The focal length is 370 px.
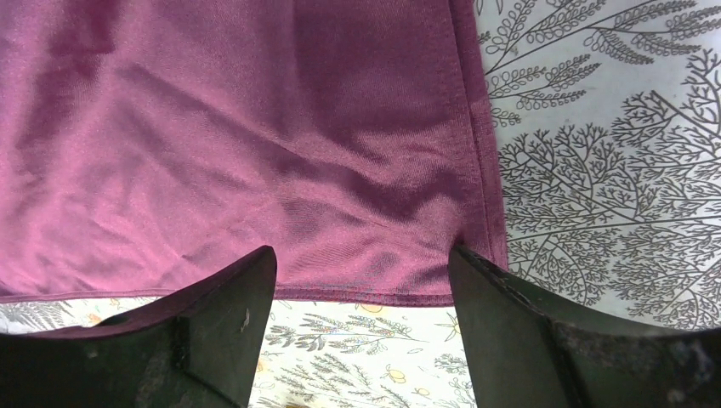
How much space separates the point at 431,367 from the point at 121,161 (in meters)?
0.197

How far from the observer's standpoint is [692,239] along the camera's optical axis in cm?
11.8

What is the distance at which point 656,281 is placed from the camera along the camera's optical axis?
0.131 m

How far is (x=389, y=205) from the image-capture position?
5.81 inches

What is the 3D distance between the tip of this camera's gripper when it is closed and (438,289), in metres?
0.043

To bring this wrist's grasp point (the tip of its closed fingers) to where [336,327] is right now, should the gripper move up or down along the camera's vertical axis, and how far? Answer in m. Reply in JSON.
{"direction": "down", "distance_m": 0.050}

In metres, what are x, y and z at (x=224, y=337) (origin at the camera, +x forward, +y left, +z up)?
(0.097, 0.037, -0.034)

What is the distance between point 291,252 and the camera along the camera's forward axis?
184 millimetres

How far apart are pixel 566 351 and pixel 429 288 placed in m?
0.105

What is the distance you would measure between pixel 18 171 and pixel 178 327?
0.229 meters

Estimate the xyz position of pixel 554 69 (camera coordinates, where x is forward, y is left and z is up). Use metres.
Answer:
(0.103, -0.054, 0.039)

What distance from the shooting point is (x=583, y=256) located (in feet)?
0.440

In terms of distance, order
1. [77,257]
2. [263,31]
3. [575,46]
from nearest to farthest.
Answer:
[575,46] → [263,31] → [77,257]

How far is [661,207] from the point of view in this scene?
0.116 metres

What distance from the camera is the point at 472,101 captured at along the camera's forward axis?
11.5 cm

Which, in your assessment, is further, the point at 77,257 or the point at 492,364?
the point at 77,257

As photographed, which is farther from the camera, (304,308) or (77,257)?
(77,257)

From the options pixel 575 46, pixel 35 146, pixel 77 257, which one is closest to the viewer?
pixel 575 46

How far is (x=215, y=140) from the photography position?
0.516ft

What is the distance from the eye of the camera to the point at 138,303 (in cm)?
27.2

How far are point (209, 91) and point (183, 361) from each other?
0.106m

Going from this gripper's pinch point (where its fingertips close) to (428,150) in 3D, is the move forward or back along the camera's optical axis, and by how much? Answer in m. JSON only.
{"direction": "back", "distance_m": 0.021}

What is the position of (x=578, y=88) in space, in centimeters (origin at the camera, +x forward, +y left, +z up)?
(10.4, -6.1, 3.4)

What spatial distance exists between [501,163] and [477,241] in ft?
0.115

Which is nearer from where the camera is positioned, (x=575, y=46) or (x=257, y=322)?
(x=575, y=46)

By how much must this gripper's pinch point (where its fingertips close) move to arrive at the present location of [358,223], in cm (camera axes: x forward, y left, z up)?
(0.9, 0.2, 1.2)

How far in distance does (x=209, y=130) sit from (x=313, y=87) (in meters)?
0.055
